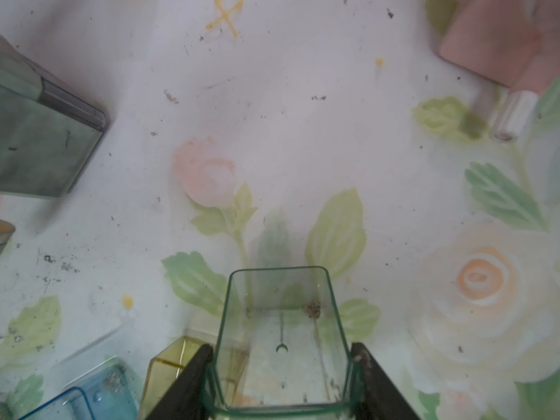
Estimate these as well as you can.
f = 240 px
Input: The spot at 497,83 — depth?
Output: 13 centimeters
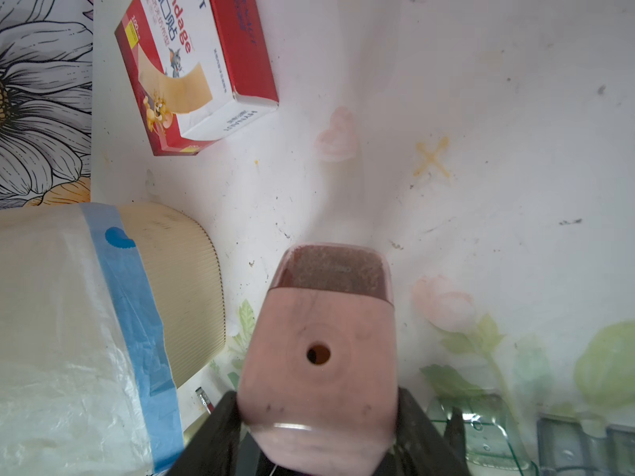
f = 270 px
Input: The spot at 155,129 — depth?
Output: 25 centimeters
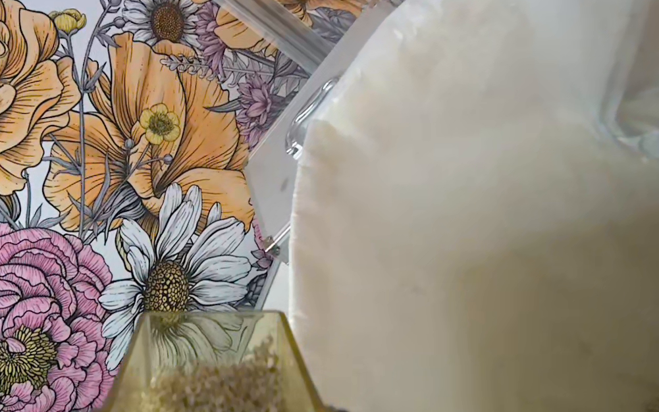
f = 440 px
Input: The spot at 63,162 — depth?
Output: 51 centimeters
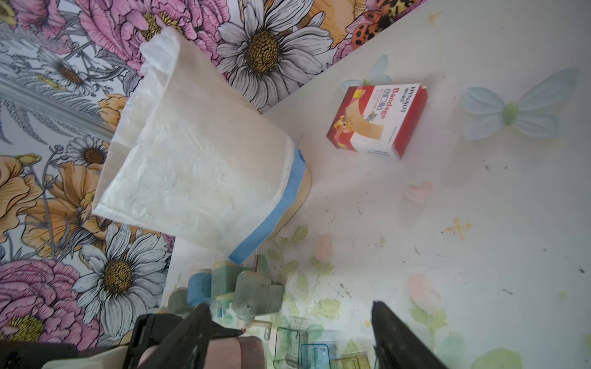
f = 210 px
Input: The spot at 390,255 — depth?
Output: 31 centimeters
